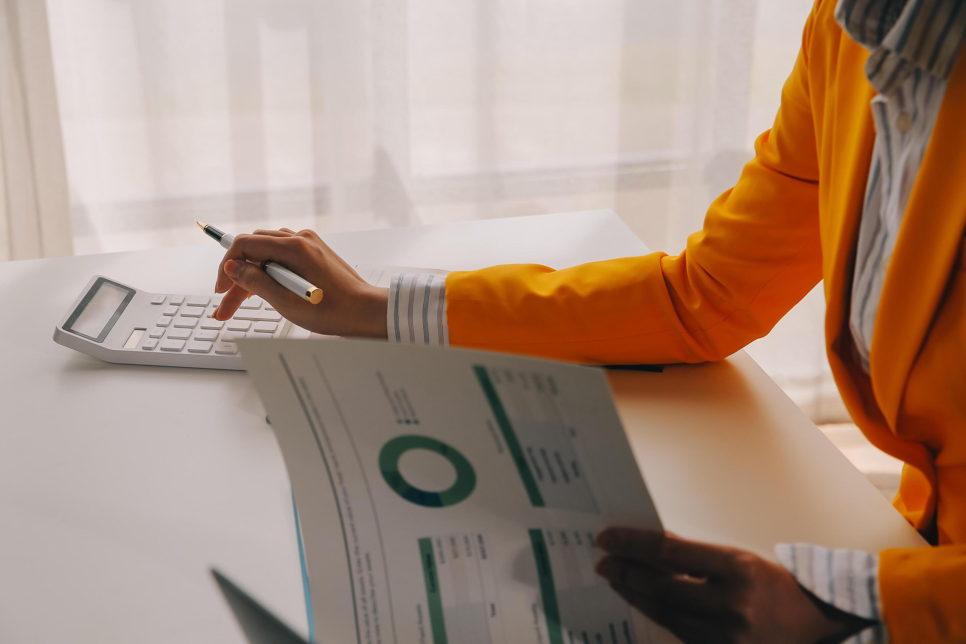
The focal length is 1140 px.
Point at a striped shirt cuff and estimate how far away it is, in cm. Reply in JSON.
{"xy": [417, 309], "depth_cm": 102.1}
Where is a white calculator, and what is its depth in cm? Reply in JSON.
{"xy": [164, 327], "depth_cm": 104.6}
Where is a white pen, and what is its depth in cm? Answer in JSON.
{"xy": [270, 267], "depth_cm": 101.5}
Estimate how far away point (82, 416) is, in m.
0.946
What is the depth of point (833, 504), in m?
0.853
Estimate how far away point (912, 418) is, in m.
0.861
